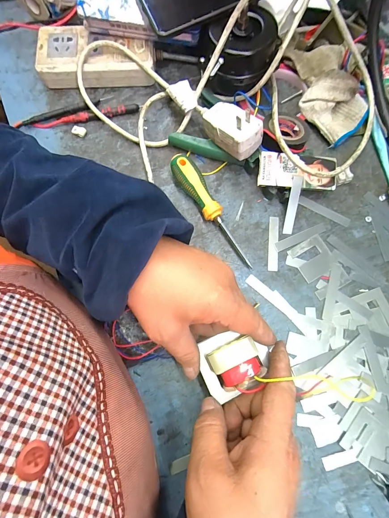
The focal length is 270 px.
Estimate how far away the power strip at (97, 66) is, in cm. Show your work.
Edges: (35, 58), (154, 55)
Real size ≈ 15.8 cm
Size in pixels = √((154 − 35)² + (58 − 55)²) = 119 px
Depth = focal length × real size / size in pixels = 270 × 15.8 / 119 = 35.8 cm
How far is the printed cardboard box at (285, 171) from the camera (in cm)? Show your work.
Edges: (257, 174), (336, 179)
Real size ≈ 8.9 cm
Size in pixels = √((336 − 257)² + (179 − 174)²) = 79 px
Depth = focal length × real size / size in pixels = 270 × 8.9 / 79 = 30.4 cm
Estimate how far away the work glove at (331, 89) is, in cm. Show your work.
Edges: (297, 49), (336, 147)
Real size ≈ 13.2 cm
Size in pixels = √((336 − 297)² + (147 − 49)²) = 105 px
Depth = focal length × real size / size in pixels = 270 × 13.2 / 105 = 33.9 cm
